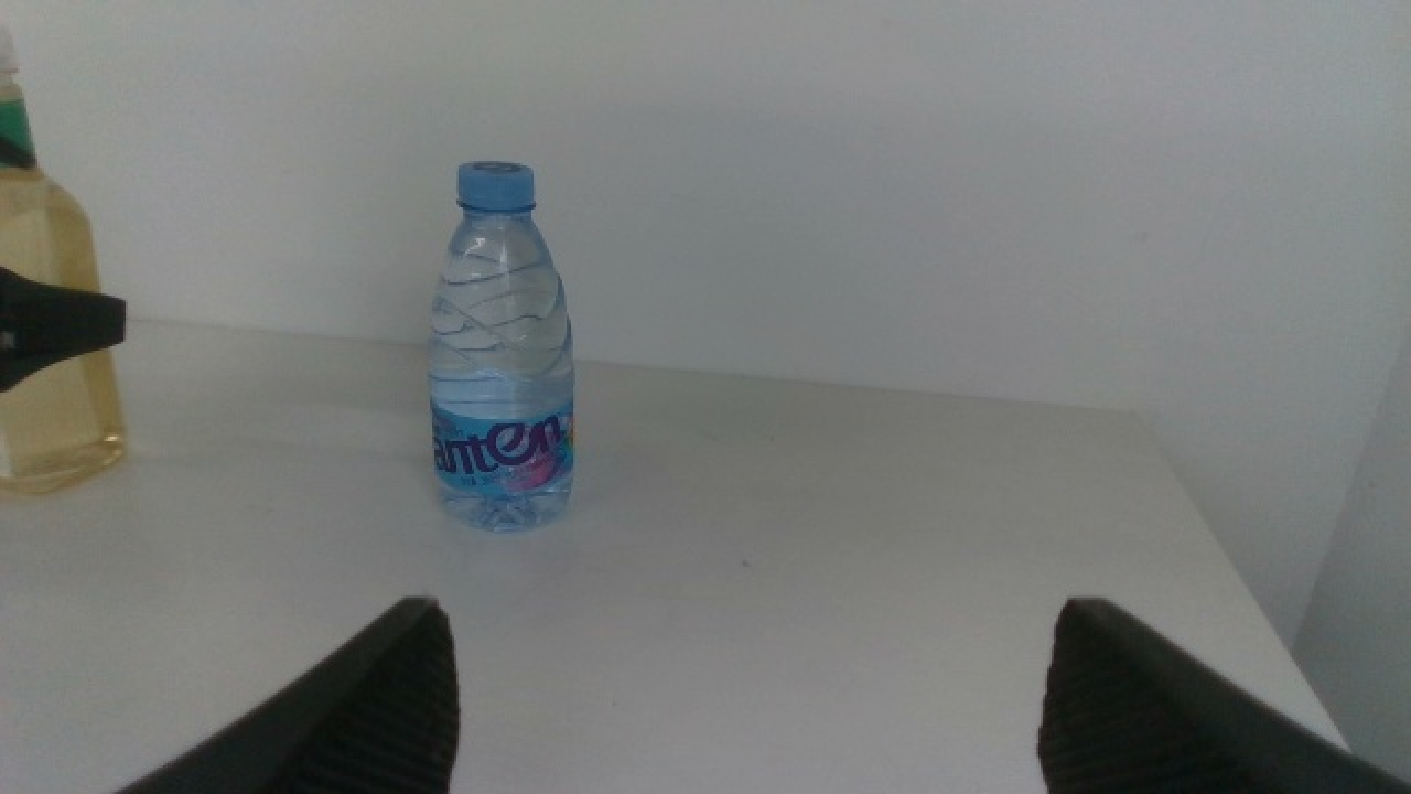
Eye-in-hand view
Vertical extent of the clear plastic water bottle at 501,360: 164 millimetres.
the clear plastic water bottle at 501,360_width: 63 millimetres.
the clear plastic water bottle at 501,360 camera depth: 446 millimetres.
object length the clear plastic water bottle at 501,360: 171 millimetres.
